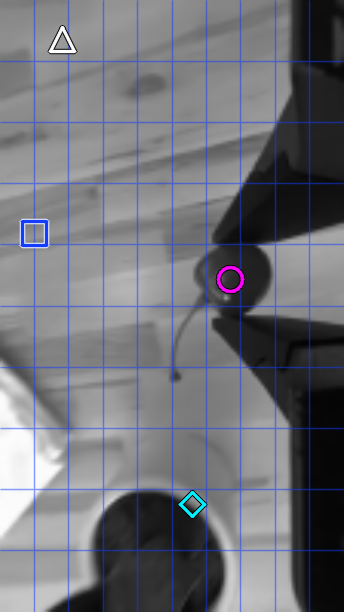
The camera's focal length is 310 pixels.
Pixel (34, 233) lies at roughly 27.8 cm from the camera.
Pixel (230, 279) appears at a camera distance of 9.7 cm.
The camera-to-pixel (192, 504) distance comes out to 17.8 cm.
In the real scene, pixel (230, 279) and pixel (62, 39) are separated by 31.6 cm, point to point.
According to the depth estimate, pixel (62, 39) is 27.7 cm from the camera.
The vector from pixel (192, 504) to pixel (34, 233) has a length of 24.7 cm.
